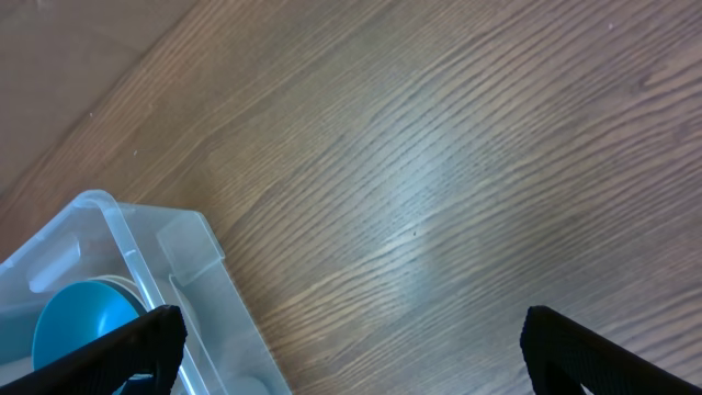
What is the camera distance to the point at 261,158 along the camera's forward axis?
41.3 centimetres

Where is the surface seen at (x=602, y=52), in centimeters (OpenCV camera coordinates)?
(22.5, -12.7, 31.1)

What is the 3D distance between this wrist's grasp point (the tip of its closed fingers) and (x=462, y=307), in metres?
0.28

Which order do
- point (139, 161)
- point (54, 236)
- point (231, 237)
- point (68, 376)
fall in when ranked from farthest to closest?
point (139, 161) → point (231, 237) → point (54, 236) → point (68, 376)

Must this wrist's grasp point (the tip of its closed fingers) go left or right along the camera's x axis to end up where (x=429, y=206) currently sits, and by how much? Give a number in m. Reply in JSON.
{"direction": "right", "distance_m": 0.081}

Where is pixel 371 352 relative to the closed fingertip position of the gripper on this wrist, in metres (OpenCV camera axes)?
(0.025, 0.129, 0.276)

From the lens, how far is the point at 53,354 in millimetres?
394

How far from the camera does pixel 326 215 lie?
388 millimetres

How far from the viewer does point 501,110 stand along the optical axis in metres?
0.34

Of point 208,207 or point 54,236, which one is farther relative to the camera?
point 208,207

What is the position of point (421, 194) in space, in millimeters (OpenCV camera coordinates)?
(74, -1, 358)

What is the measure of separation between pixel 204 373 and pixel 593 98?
16.12 inches

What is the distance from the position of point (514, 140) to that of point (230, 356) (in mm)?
391

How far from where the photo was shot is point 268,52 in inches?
16.24

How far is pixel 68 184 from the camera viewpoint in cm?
50.9

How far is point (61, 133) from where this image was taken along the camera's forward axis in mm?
514

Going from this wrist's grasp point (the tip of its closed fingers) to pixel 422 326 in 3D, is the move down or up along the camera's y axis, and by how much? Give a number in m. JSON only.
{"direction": "down", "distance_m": 0.095}

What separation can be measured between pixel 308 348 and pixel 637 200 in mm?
347

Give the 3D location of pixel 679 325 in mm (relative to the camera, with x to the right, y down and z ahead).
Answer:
(274, 107, 292)

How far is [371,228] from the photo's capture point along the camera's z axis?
373 mm

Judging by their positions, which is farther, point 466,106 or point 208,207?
point 208,207

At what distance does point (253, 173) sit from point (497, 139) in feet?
0.87

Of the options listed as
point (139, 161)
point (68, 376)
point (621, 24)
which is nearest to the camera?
point (68, 376)

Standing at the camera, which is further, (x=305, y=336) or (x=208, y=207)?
(x=208, y=207)

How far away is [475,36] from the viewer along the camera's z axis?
34.4 centimetres

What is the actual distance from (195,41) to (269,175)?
7.90 inches

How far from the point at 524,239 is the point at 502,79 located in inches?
5.99
